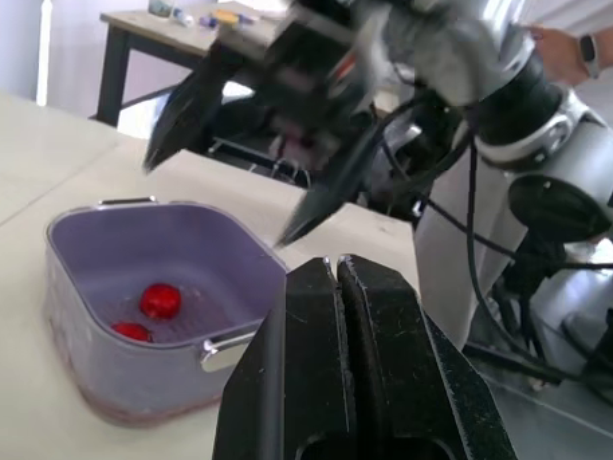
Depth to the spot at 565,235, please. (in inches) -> 14.1
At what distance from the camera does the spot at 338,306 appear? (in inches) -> 3.0
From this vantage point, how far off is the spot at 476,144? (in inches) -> 14.1
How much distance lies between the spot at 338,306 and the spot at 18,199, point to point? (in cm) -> 48.9
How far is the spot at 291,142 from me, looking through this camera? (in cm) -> 27.3
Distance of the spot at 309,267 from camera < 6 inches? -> yes
